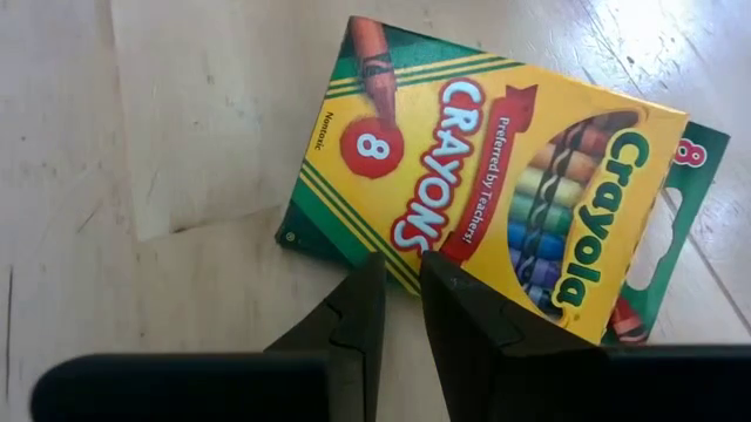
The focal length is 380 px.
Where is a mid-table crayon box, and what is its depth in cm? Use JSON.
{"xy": [484, 160], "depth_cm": 10.1}
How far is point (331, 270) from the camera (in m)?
0.107
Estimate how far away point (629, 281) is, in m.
0.107
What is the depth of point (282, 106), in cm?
12.6
